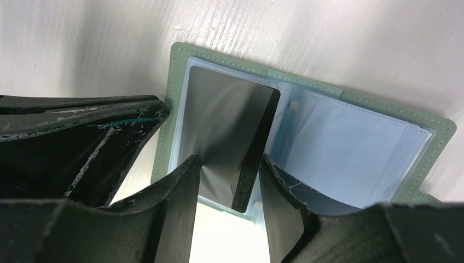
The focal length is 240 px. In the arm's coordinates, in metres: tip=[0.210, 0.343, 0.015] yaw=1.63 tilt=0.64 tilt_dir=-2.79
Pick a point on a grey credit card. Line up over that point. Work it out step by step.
Grey credit card: pixel (224, 115)
Going straight down, the gripper lands at: (229, 157)
Error right in the image ≈ -0.002 m
Error up in the image ≈ 0.027 m
Image right, in the arm's axes = (cos(yaw), sin(yaw)) = (cos(1.63), sin(1.63)) = (-0.059, 0.998)
Image up, in the arm's axes = (-sin(yaw), cos(yaw)) = (-0.998, -0.059)
Move = error right × image right + error up × image up = -0.002 × (-0.059, 0.998) + 0.027 × (-0.998, -0.059) = (-0.027, -0.004) m
Goal = tip + move = (0.210, 0.343) + (-0.027, -0.004) = (0.183, 0.339) m
Distance to move = √((-0.027)² + (-0.004)²) = 0.027 m
Lined up before the move (within 0.02 m)? 0.027 ≥ 0.02, so no
